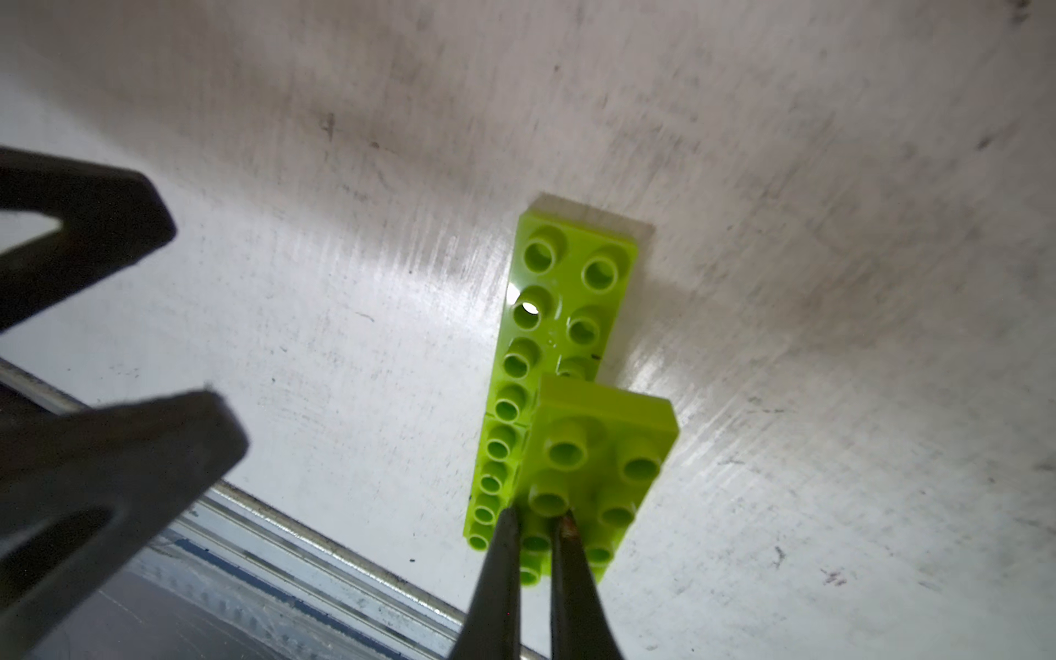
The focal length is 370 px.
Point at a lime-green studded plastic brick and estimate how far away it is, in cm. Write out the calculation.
Position in the image: (603, 434)
Opposite edges: (521, 473), (640, 503)
Size in the image = sqrt((640 - 521)^2 + (503 - 473)^2) = 123 px
Real size: about 2.9 cm
Distance = focal length * real size / size in the image = 370 * 2.9 / 123 = 8.7 cm
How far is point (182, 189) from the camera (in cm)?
12.0
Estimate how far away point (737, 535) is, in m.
0.139
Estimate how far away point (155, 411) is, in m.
0.069
